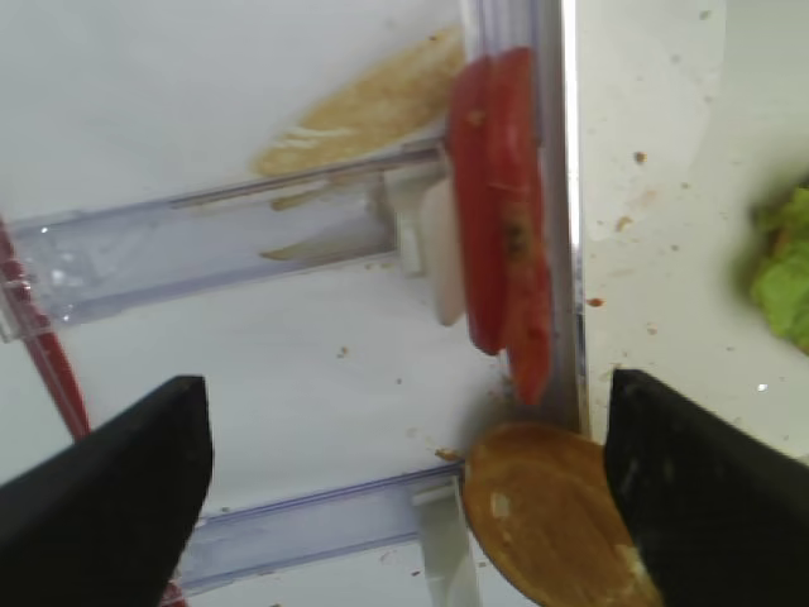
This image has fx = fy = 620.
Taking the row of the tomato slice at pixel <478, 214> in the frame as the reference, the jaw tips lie below it.
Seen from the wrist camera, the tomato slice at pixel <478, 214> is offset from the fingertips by 0.02 meters to the right.
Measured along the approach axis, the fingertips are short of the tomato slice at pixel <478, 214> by 0.05 meters.
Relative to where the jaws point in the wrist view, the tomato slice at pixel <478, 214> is 0.03 meters up.
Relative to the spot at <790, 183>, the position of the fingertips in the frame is lower.
